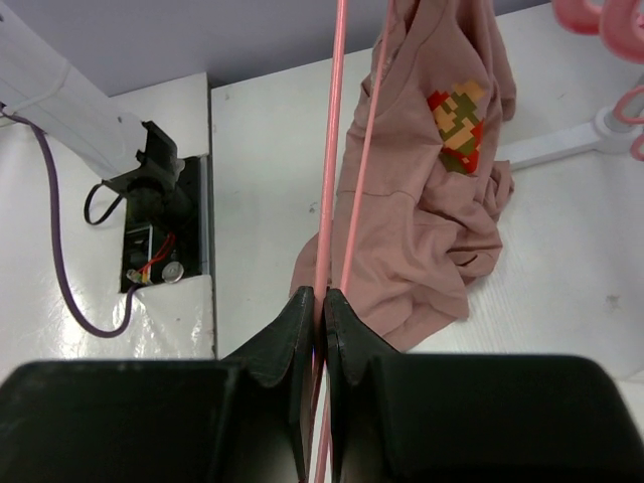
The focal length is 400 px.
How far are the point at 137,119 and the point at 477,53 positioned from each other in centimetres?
35.2

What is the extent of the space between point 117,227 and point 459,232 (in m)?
0.471

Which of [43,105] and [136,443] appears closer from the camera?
[136,443]

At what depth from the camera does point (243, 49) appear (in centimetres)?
66.2

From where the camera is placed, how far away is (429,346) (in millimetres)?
429

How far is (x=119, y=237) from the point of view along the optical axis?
568 millimetres

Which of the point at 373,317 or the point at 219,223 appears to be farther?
the point at 219,223

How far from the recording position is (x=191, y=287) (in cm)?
51.0

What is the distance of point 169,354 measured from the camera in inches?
18.73

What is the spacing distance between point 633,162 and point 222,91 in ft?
1.979

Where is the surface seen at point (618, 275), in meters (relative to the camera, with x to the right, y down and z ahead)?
(0.326, 0.038, 0.426)

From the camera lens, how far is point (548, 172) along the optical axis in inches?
19.49

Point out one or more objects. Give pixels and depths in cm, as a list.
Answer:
- shirt (423, 212): 42.8 cm

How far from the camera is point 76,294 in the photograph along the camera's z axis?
0.539 m

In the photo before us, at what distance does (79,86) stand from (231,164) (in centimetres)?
26.0

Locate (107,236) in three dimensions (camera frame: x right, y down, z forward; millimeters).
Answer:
(-307, -4, 573)

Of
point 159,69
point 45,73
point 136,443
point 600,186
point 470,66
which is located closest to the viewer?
point 136,443

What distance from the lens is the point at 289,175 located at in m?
0.565
